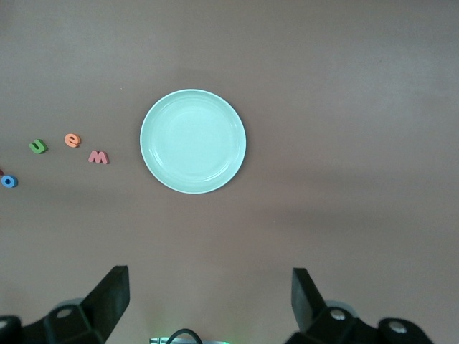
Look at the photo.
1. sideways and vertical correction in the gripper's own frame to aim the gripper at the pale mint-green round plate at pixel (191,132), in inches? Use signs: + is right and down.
(-2.4, -3.7)
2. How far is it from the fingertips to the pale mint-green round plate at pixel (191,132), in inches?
15.9
